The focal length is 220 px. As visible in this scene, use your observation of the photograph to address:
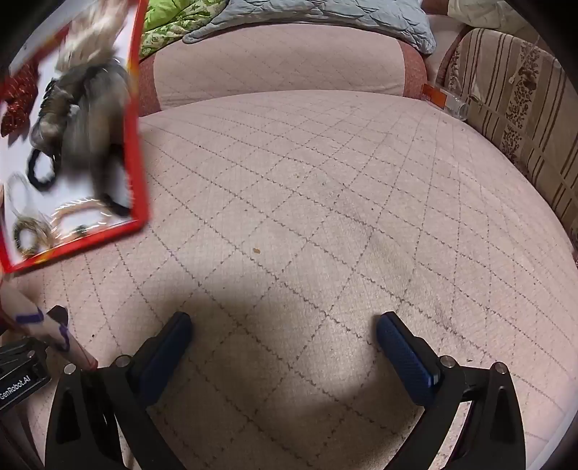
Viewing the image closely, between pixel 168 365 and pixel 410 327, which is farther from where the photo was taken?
pixel 410 327

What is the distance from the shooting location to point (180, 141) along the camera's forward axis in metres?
0.245

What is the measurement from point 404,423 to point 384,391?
0.073 ft

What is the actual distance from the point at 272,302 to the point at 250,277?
0.068ft

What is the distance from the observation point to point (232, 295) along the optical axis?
0.121 meters

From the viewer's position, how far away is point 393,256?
0.133 meters

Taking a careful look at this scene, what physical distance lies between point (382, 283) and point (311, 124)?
0.224 m

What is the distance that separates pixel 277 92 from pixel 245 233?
369mm

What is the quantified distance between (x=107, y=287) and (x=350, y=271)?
16.8 centimetres

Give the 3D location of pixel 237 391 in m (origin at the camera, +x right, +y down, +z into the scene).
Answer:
(-0.022, 0.067, 0.087)

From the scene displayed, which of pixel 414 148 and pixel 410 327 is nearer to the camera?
pixel 410 327

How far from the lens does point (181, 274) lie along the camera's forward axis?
129 millimetres

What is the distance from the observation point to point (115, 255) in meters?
0.139

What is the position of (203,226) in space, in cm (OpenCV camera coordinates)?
(-5.9, -1.7, 15.4)

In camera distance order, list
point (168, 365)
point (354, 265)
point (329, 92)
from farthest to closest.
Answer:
point (329, 92), point (354, 265), point (168, 365)

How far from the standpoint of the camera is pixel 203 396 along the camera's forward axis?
0.084 metres

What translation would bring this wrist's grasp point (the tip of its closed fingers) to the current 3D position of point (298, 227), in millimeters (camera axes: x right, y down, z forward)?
(8, -52, 22)

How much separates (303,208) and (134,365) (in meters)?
0.143

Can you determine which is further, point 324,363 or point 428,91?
point 428,91

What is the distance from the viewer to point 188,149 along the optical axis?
227mm

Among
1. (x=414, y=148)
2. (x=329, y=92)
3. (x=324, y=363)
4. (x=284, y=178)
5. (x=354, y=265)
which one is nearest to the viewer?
(x=324, y=363)

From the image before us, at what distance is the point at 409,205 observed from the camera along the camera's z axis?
0.161 meters

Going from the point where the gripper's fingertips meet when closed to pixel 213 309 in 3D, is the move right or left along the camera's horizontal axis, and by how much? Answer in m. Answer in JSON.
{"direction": "left", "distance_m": 0.041}

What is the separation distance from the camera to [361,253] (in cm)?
13.6

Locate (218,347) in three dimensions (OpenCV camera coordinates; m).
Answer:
(-0.034, 0.050, 0.101)

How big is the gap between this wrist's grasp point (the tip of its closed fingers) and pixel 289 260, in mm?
30

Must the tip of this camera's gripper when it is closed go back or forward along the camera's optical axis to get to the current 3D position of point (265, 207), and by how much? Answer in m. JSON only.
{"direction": "forward", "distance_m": 0.035}
